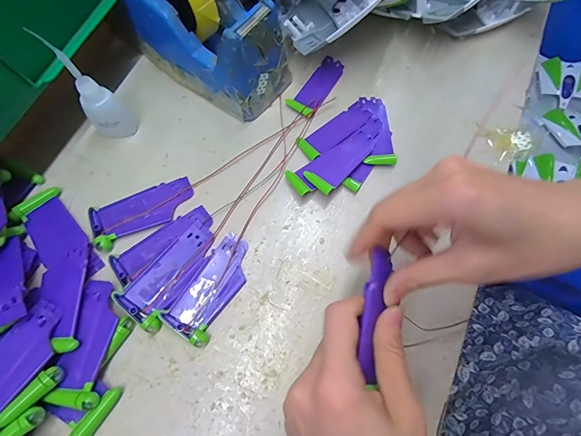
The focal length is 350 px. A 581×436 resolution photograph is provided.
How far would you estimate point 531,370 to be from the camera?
14.36 inches

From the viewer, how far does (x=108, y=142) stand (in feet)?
1.141

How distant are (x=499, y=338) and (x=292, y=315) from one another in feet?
0.803

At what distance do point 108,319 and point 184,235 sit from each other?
8.6cm

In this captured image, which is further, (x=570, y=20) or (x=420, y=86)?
(x=570, y=20)

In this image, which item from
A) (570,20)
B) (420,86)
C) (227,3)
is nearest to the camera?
(227,3)

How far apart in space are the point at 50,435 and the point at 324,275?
23.4 centimetres

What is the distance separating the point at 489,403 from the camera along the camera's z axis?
37.4cm

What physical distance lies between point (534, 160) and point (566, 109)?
11.7 centimetres

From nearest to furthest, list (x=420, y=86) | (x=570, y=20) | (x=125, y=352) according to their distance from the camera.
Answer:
(x=125, y=352) < (x=420, y=86) < (x=570, y=20)

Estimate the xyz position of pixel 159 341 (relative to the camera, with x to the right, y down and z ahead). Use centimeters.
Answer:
(-10.5, 9.9, 28.9)

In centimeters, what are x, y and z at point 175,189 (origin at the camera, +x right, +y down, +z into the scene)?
(-10.5, -2.6, 33.0)

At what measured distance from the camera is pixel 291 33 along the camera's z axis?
34.6 centimetres

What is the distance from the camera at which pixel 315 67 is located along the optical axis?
37.5cm

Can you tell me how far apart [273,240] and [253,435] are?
6.00 inches

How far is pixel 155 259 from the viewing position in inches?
11.91

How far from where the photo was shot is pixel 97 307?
0.286 metres

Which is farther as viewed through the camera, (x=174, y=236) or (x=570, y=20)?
(x=570, y=20)

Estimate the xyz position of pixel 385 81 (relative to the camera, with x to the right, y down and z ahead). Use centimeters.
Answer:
(10.2, -14.6, 36.9)

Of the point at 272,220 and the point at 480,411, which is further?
the point at 480,411

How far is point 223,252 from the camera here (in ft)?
1.011

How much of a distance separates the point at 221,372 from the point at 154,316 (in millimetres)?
70

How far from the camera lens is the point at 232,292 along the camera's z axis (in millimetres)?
299
